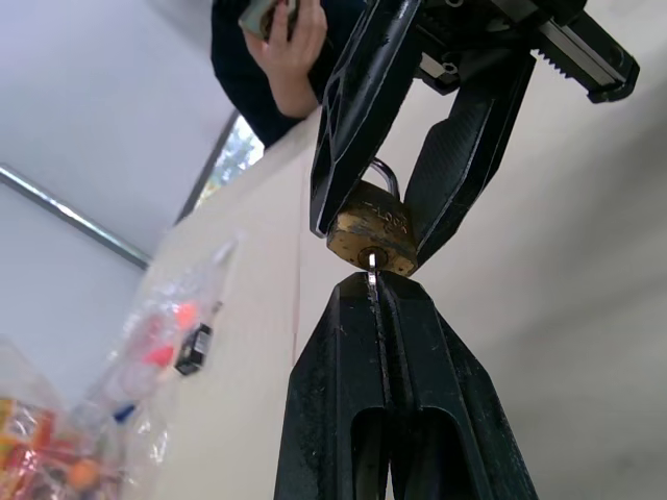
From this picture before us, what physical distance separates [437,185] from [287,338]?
241 mm

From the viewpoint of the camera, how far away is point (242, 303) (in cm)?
41.0

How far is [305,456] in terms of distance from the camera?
0.055 m

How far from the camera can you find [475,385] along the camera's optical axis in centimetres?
6.4

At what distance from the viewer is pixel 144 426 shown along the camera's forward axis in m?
0.369

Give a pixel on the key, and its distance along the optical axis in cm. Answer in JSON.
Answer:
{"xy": [372, 272], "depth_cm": 9.8}

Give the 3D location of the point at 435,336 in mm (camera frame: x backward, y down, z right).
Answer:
(-68, 14, 17)

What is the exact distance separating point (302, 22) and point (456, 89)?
17.99 inches

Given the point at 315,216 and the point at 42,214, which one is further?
the point at 42,214

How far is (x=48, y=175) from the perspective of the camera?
2.612 ft

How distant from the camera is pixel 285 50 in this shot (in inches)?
21.49

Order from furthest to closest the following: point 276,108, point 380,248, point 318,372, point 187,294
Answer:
point 276,108
point 187,294
point 380,248
point 318,372

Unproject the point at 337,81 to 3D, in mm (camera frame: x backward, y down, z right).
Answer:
(-107, -45, 1)

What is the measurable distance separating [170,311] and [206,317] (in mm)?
93

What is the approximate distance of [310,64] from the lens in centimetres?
57.5

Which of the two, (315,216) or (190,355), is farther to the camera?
(190,355)

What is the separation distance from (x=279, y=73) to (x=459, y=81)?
527mm

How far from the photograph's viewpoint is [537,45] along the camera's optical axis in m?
0.114
